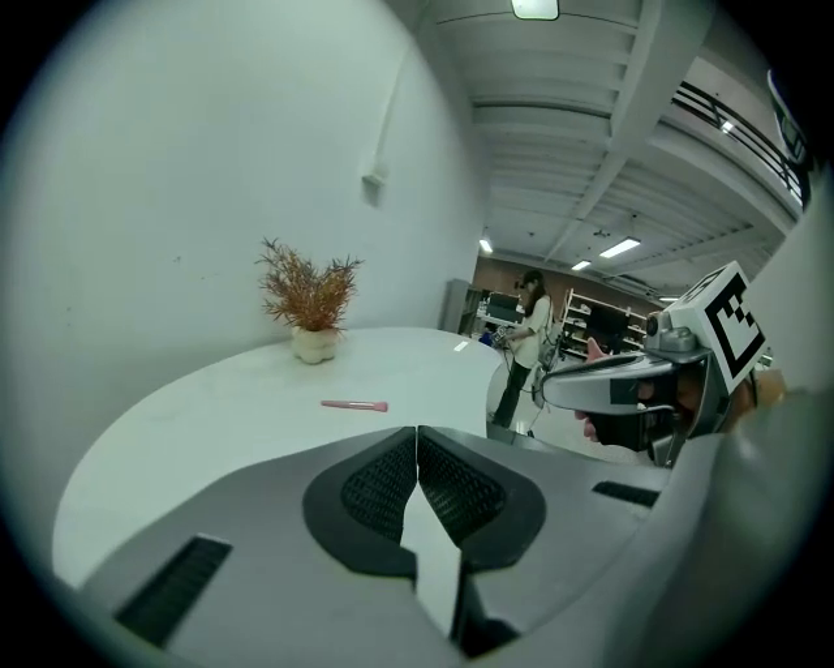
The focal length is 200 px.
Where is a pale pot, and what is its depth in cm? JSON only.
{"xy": [316, 343], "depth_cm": 41.8}
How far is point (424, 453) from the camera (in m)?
0.096
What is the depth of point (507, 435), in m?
1.355
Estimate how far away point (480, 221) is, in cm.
202.2
